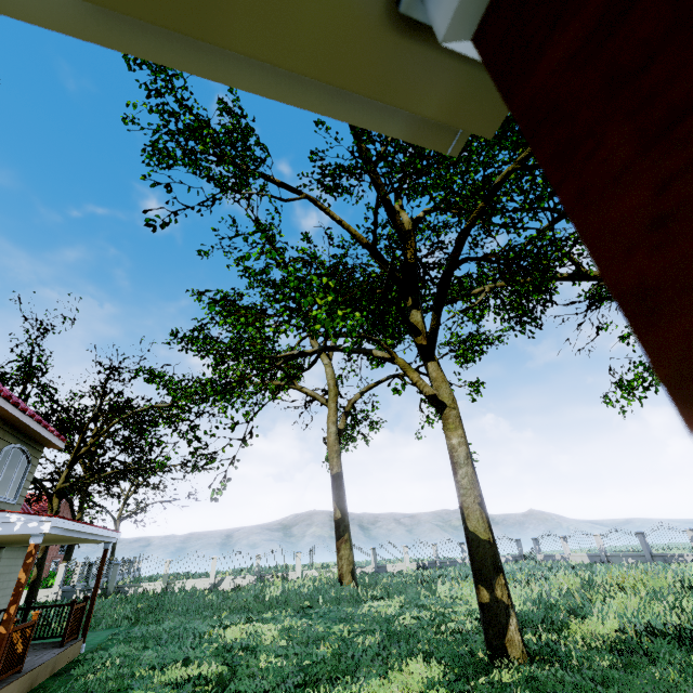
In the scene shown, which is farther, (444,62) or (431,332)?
(431,332)

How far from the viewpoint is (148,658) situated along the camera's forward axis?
9.31 metres

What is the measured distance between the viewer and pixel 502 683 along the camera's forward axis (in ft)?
20.8

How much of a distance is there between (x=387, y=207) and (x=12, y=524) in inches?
542

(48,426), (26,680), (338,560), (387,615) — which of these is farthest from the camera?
(338,560)

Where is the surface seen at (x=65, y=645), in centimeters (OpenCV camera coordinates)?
(-765, 815, 943)

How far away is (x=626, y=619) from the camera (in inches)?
364

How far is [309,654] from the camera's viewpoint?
846cm

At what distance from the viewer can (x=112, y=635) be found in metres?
12.6

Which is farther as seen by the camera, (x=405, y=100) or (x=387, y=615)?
(x=387, y=615)

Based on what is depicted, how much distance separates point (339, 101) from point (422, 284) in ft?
34.2

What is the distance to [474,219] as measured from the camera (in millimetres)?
10391

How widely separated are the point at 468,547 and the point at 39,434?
45.2 ft

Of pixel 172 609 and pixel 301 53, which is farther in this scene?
pixel 172 609

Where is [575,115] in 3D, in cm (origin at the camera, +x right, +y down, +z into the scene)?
(14, -14, 21)

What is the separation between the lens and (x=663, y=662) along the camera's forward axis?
6648 mm

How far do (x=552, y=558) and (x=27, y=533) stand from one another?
3724cm

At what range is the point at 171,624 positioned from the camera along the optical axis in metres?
13.8

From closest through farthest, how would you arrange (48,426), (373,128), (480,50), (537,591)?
1. (480,50)
2. (373,128)
3. (48,426)
4. (537,591)

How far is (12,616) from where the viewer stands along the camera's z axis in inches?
256

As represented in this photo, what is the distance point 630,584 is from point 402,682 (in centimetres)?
1317

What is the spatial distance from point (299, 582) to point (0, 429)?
1979 cm

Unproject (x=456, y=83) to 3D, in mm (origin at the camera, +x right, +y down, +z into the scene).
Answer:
(166, -397, 524)
